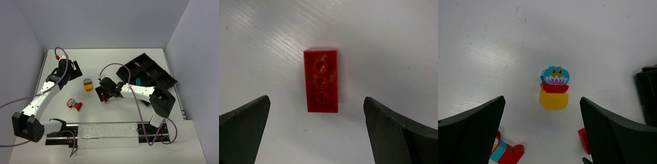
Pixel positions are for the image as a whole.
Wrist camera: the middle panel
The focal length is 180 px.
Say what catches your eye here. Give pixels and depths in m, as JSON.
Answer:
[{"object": "flat red brick", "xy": [321, 81], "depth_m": 0.174}]

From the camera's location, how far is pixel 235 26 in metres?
0.183

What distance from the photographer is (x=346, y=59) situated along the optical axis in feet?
0.598

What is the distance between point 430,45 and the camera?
170mm

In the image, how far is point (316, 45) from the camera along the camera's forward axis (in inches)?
7.13

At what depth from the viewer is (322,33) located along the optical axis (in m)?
0.177

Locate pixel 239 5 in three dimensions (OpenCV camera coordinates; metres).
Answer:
(-0.093, -0.080, 0.176)

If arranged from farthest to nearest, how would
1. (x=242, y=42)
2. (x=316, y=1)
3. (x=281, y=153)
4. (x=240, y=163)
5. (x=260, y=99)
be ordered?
(x=281, y=153), (x=242, y=42), (x=316, y=1), (x=260, y=99), (x=240, y=163)

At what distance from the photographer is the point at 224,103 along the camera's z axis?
216 millimetres

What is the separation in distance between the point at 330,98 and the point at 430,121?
0.113 meters

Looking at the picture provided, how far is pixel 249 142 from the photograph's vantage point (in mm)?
109

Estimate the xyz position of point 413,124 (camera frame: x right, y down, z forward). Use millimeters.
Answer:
(42, 21, 88)

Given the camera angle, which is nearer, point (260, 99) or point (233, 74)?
point (260, 99)

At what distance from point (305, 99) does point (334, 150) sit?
76mm

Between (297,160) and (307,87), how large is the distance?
11.5 cm

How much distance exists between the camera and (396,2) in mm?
161

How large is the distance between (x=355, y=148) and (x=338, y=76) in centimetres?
9.3

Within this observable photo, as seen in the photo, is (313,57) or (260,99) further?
(313,57)
